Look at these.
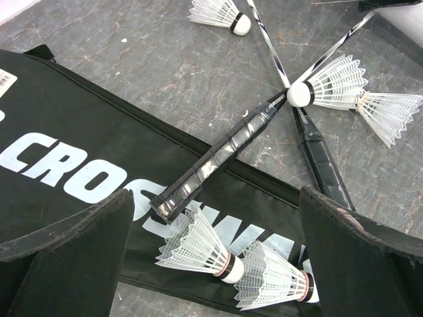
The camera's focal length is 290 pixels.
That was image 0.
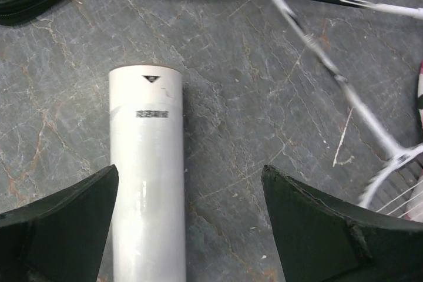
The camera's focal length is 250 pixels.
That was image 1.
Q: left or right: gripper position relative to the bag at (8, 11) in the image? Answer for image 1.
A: right
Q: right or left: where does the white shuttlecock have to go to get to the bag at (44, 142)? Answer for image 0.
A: left
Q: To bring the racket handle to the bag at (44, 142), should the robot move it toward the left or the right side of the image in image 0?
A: left
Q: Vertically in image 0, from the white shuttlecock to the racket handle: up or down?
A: down
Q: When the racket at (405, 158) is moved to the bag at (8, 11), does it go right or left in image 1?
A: left
